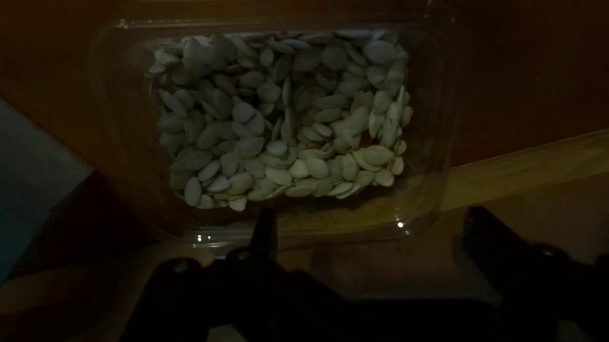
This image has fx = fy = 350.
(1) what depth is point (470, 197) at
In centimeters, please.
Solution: Around 25.3cm
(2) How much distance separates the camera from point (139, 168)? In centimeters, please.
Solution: Around 26.3cm
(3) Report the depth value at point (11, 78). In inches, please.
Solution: Around 8.8in
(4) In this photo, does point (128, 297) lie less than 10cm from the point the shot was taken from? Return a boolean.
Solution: False
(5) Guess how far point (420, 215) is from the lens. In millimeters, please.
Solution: Around 255mm
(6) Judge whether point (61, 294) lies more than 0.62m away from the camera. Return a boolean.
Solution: False
